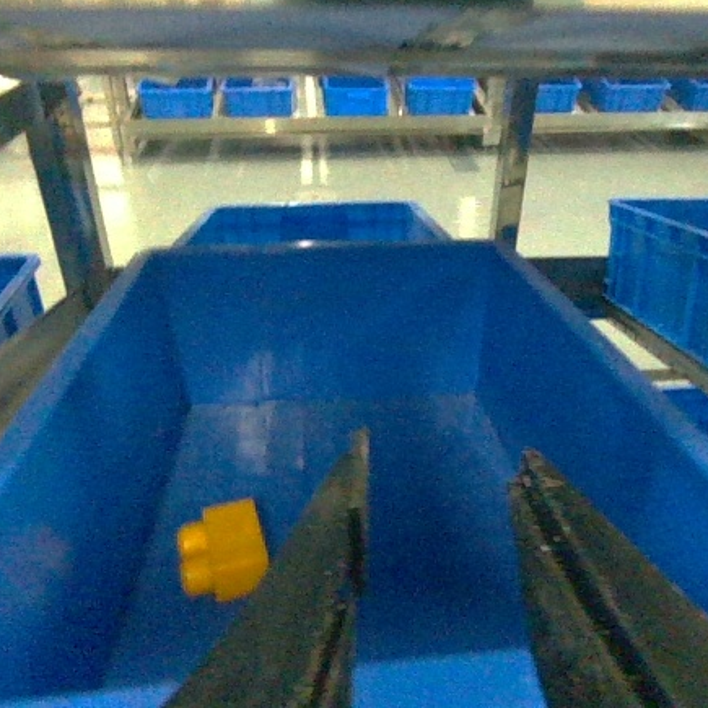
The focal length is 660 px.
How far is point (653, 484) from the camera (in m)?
0.350
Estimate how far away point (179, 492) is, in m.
0.559
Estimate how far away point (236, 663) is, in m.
0.063
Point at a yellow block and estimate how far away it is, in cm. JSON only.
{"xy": [220, 552], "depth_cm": 44.3}
